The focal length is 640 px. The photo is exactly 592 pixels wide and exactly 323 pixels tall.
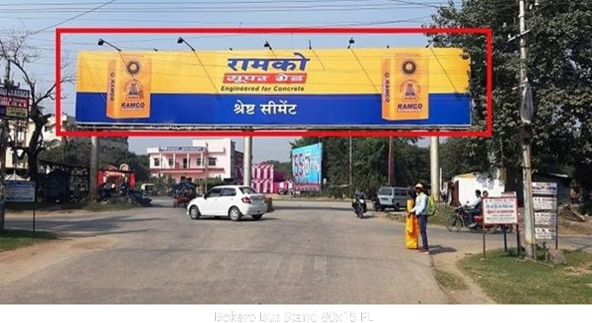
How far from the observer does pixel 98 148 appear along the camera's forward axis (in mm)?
39455

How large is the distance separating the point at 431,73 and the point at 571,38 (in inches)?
342

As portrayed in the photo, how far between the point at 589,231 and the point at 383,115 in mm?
10092

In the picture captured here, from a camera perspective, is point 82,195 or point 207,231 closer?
point 207,231

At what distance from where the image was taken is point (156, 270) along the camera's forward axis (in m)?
11.0

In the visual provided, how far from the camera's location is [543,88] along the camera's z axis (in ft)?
74.1

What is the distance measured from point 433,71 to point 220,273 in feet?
69.5

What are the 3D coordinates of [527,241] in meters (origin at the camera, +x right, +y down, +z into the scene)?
(4.99, 1.74, 13.96)

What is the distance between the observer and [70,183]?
41.2m

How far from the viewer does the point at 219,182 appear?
74095 millimetres

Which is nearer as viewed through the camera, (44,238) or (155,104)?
(44,238)

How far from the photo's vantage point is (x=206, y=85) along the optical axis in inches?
1180

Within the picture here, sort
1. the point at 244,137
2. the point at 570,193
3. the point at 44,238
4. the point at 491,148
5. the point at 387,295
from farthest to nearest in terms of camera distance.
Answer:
the point at 570,193
the point at 244,137
the point at 491,148
the point at 44,238
the point at 387,295

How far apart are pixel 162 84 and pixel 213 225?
10.4 metres

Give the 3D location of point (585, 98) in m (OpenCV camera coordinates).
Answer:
(10.09, -2.20, 22.55)

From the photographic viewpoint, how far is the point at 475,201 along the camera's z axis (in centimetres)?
2359

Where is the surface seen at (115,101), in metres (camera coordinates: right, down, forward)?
(-8.40, -2.77, 30.03)

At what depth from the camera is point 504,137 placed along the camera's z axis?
24701 millimetres

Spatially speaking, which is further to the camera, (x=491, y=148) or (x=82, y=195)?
(x=82, y=195)

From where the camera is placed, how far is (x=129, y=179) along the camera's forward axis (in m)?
48.2

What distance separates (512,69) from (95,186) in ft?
90.4

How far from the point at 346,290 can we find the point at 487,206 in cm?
596

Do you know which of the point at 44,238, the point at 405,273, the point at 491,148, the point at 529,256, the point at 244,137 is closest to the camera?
the point at 405,273
